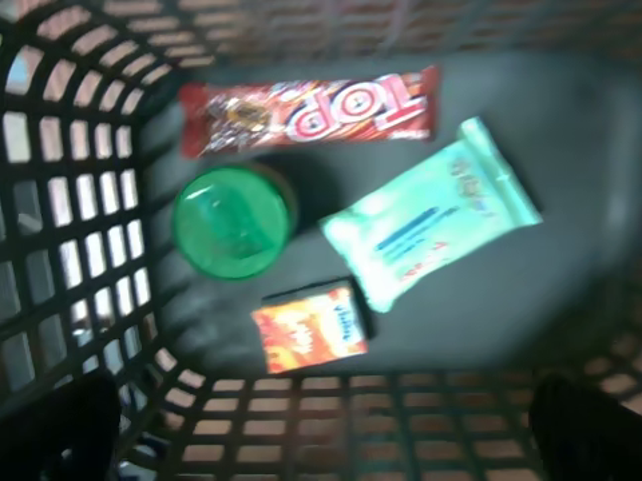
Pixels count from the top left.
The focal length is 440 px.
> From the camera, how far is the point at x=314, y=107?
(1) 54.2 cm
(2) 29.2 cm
2
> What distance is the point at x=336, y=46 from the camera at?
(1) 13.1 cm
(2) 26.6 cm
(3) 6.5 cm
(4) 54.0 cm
2
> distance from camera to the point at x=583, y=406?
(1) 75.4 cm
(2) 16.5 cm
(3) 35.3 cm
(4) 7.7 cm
4
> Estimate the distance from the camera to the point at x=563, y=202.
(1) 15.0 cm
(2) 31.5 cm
2
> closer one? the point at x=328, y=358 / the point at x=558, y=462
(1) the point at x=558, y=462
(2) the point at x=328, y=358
1
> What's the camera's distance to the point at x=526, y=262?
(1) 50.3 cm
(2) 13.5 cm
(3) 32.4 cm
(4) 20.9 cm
3
